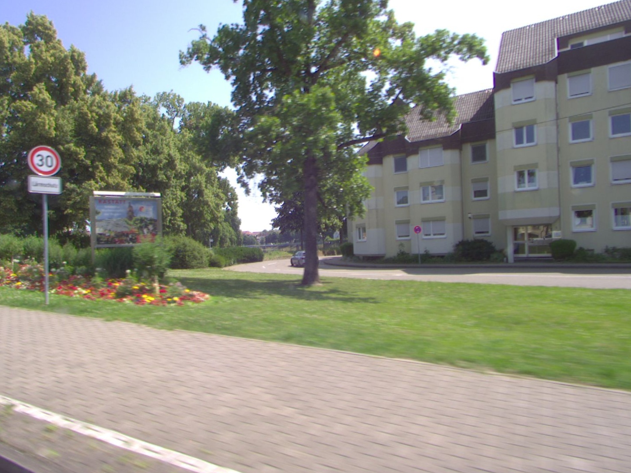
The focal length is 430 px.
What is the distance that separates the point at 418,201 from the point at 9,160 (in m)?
30.3

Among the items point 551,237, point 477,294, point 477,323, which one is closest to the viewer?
point 477,323

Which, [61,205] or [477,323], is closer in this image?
[477,323]

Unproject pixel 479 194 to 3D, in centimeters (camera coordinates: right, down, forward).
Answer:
(1249, -311, 3425)

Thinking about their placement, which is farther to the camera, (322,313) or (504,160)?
(504,160)

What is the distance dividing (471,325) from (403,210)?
29482 millimetres

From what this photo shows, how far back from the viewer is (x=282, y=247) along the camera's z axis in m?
62.8

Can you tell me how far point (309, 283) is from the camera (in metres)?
16.5

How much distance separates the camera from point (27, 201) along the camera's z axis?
80.9 feet

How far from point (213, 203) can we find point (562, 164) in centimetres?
2710

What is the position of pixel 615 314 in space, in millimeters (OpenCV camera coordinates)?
(6295, 1588, 9587)

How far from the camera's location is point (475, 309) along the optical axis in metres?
10.4

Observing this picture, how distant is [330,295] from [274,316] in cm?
567

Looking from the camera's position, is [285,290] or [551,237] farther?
[551,237]

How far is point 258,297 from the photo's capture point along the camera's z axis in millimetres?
11892

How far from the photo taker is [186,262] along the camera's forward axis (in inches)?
1314

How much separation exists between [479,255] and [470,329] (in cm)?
2537

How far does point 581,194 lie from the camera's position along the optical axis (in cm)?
2854

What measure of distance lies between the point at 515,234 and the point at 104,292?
34.8m

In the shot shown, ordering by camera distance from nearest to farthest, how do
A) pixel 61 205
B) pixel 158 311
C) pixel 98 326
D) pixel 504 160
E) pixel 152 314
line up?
pixel 98 326 → pixel 152 314 → pixel 158 311 → pixel 61 205 → pixel 504 160

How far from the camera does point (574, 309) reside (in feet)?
33.9

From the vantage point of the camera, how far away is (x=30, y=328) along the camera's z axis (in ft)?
20.7

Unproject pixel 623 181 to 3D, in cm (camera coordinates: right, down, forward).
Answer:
(1851, -315, 2771)
